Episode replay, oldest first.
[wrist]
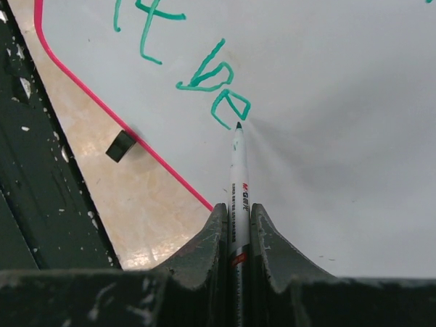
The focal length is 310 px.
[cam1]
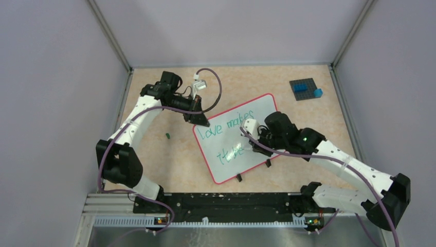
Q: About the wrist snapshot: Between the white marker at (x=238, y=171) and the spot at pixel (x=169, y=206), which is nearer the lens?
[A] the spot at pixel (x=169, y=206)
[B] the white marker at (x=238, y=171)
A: B
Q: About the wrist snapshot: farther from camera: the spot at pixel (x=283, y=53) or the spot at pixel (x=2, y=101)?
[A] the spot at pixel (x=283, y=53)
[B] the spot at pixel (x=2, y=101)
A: B
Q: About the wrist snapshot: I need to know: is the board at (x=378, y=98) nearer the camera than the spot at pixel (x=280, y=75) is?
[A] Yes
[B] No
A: A
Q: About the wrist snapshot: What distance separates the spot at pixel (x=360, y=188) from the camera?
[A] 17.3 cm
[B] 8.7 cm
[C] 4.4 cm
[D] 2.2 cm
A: A
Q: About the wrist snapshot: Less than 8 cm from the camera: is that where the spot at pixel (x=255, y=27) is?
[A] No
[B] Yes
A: A
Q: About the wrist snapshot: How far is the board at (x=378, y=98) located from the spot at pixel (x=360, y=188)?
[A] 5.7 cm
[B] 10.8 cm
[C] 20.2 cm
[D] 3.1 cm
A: A
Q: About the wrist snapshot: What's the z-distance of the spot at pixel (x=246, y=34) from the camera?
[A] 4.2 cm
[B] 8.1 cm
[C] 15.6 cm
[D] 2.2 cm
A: C
